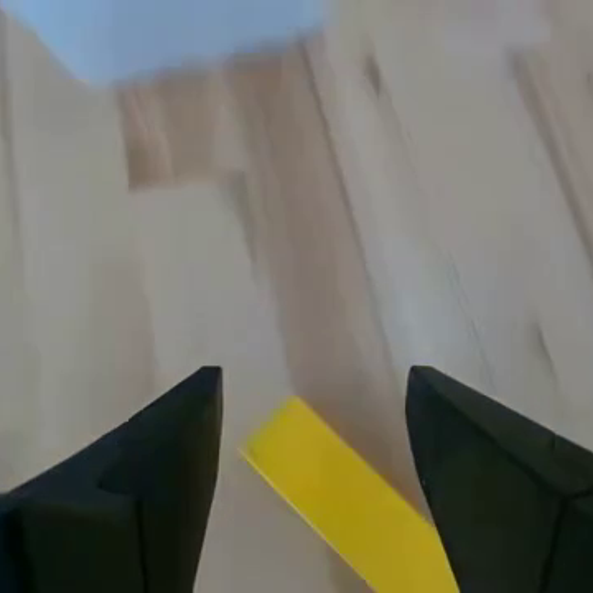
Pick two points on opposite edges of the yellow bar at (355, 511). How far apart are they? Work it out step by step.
Actual size ≈ 2.5 cm
Edges: (326, 541), (385, 481)
Size in pixels = √((385 - 326)² + (541 - 481)²) = 84 px
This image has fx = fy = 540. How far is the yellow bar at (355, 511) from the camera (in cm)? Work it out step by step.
Depth = focal length × actual size / size in pixels = 540 × 2.5 / 84 = 16.1 cm
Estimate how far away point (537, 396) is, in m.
0.176
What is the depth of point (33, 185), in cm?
20.6
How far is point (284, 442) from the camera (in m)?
0.167
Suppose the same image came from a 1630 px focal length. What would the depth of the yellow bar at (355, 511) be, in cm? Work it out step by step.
Depth = focal length × actual size / size in pixels = 1630 × 2.5 / 84 = 48.5 cm
